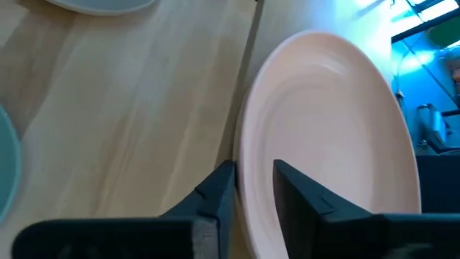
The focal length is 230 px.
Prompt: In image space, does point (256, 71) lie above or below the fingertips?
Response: Above

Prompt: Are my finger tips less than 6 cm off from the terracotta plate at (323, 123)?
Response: No

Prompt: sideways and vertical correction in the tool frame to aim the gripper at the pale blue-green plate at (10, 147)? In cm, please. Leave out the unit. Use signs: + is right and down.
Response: -18.5, 2.0

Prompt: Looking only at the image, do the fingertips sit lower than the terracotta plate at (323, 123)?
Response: Yes

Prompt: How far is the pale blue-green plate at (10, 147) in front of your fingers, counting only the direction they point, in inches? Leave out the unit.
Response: 2.7

